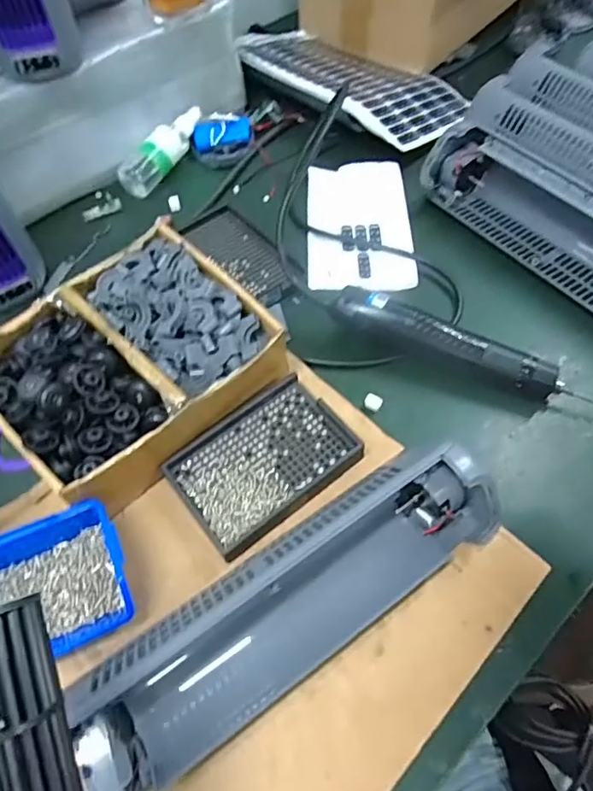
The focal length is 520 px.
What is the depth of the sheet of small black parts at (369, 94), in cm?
68.3
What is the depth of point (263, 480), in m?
0.403
